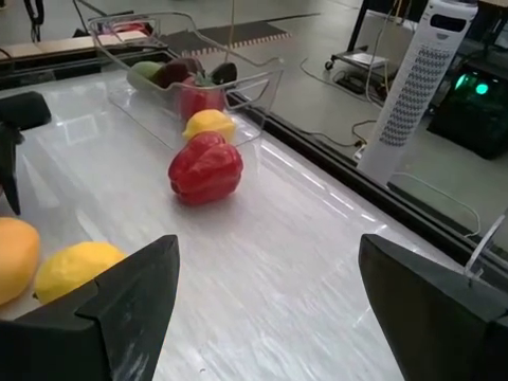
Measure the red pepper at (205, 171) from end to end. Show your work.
Actual size ≈ 8.0 cm
Edge pixels: (180, 201), (230, 144)
Apparent size = sqrt((230 - 180)^2 + (201 - 144)^2) = 76 px
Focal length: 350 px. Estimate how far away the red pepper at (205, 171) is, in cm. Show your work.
Distance = focal length * actual size / apparent size = 350 * 8.0 / 76 = 36.8 cm
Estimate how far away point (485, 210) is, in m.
1.955
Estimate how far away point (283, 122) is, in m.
0.523
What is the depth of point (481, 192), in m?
2.090
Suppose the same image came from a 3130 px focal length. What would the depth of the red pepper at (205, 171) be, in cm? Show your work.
Distance = focal length * actual size / apparent size = 3130 * 8.0 / 76 = 329.5 cm
